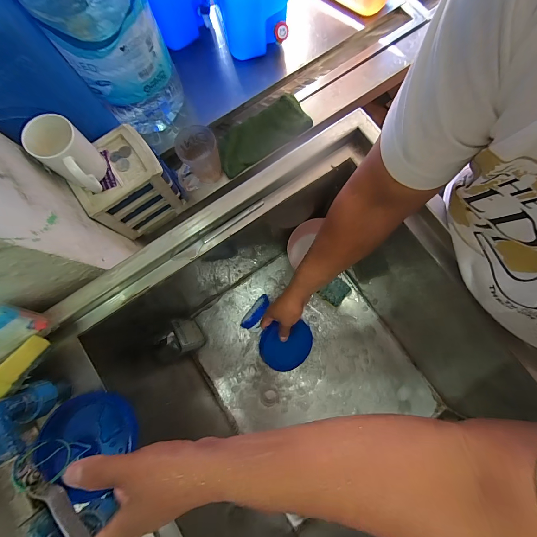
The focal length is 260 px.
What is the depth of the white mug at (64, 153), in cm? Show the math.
Opposite edges: (27, 122), (104, 176)
Physical size ~ 16.6 cm
Size in pixels = sqrt((104 - 27)**2 + (176 - 122)**2) = 94 px
Distance = focal length * physical size / size in pixels = 260 * 16.6 / 94 = 45.9 cm
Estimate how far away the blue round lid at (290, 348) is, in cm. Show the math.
Opposite edges: (258, 345), (312, 345)
Physical size ~ 11.9 cm
Size in pixels = 312 - 258 = 54 px
Distance = focal length * physical size / size in pixels = 260 * 11.9 / 54 = 57.3 cm
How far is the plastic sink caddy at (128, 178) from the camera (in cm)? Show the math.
Opposite edges: (93, 143), (156, 229)
Physical size ~ 24.1 cm
Size in pixels = sqrt((156 - 93)**2 + (229 - 143)**2) = 107 px
Distance = focal length * physical size / size in pixels = 260 * 24.1 / 107 = 58.6 cm
